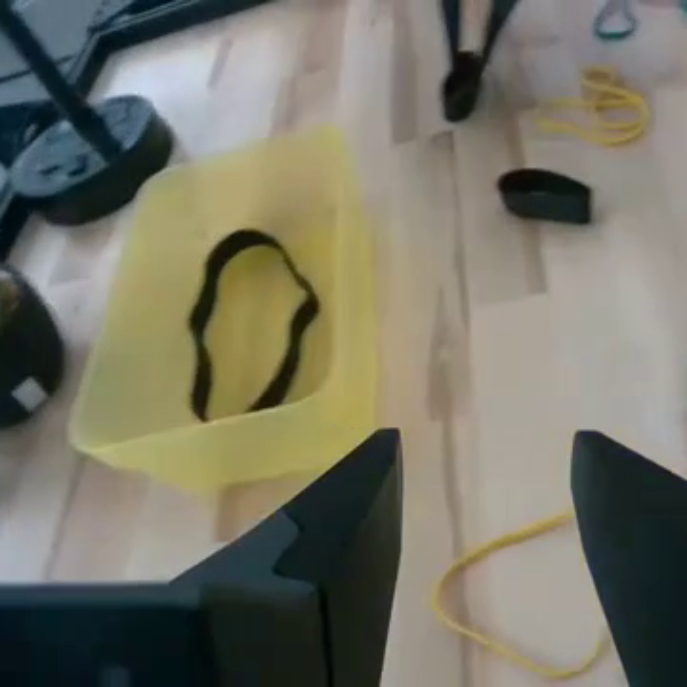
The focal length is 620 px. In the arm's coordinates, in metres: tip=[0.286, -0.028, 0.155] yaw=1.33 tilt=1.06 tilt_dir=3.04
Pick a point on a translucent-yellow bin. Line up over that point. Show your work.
Translucent-yellow bin: at (277, 187)
Going straight down, the gripper lands at: (560, 662)
Offset right in the image ≈ -0.133 m
Offset up in the image ≈ 0.262 m
Image right, in the arm's axes = (cos(yaw), sin(yaw)) = (cos(1.33), sin(1.33)) = (0.238, 0.971)
Image up, in the arm's axes = (-sin(yaw), cos(yaw)) = (-0.971, 0.238)
Move = offset right × image right + offset up × image up = -0.133 × (0.238, 0.971) + 0.262 × (-0.971, 0.238) = (-0.286, -0.067) m
Target = tip + move = (0.286, -0.028) + (-0.286, -0.067) = (0.000, -0.095) m
Length of the move = √((-0.286)² + (-0.067)²) = 0.294 m
Lined up already (within 0.02 m)? 0.294 ≥ 0.02, so no
